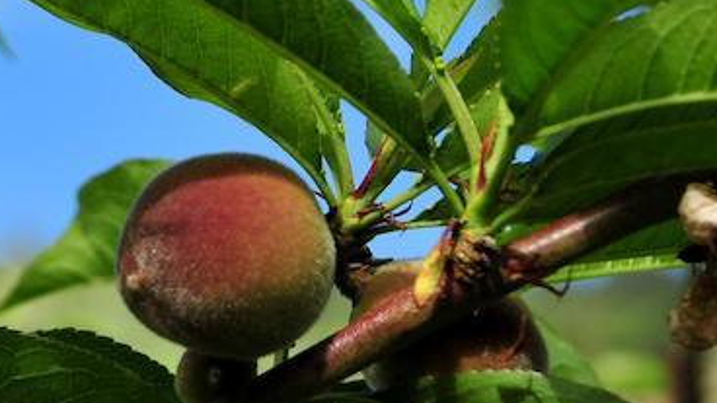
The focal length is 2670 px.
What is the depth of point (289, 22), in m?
0.348
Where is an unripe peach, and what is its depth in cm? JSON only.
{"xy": [226, 256], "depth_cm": 35.6}
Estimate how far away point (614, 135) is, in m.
0.349
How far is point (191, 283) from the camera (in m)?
0.357
